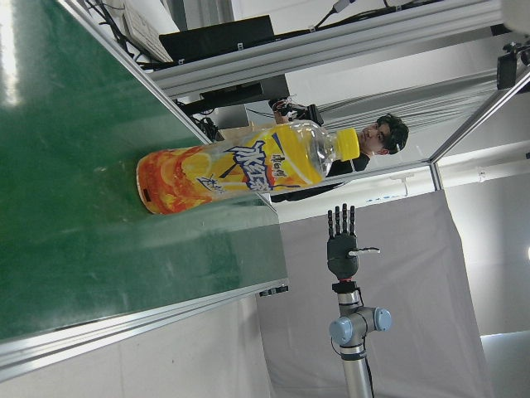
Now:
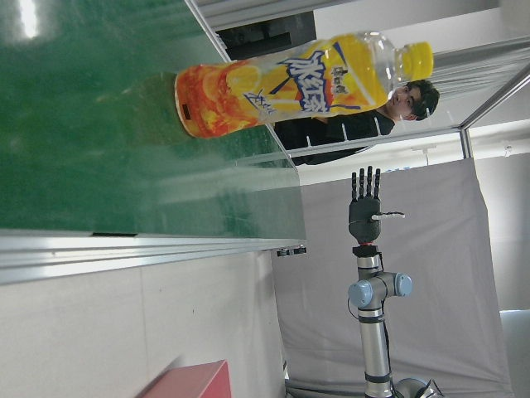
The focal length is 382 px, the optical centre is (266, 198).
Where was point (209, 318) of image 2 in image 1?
[190, 367]
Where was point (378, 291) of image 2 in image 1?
[358, 327]
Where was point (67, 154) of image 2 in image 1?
[32, 266]
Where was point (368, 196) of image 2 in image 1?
[344, 233]
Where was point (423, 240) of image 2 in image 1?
[402, 271]
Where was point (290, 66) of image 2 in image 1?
[236, 154]
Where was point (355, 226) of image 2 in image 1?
[334, 263]
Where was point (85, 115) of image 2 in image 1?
[49, 227]
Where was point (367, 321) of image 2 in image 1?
[349, 358]
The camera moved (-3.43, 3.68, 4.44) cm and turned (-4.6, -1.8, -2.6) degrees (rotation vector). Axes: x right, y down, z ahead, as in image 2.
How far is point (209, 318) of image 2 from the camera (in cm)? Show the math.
Same point in image 1: (190, 367)
Lens distortion: small
Corrected for the turn = (190, 367) rotated by (4.6, 1.8, 2.6) degrees = (198, 327)
Shift in x = 198 − 209 = -11 px
Pixels from centre = 198 − 266 = -68 px
Depth = (focal length × move right − pixels from centre × move ahead) ÷ shift = (382 × (-3.43) − (-68) × 4.44) ÷ (-11) = (-1310.26 − (-301.92)) ÷ (-11) = -1008.34 ÷ (-11) = 91.7 cm
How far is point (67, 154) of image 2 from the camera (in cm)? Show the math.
Same point in image 1: (32, 266)
Lens distortion: small
Corrected for the turn = (32, 266) rotated by (4.6, 1.8, 2.6) degrees = (48, 224)
Shift in y = 224 − 154 = 70 px
Pixels from centre = 224 − 198 = 26 px
Depth = (focal length × move down − pixels from centre × move ahead) ÷ shift = (382 × 3.68 − 26 × 4.44) ÷ 70 = (1405.76 − 115.44) ÷ 70 = 1290.32 ÷ 70 = 18.4 cm
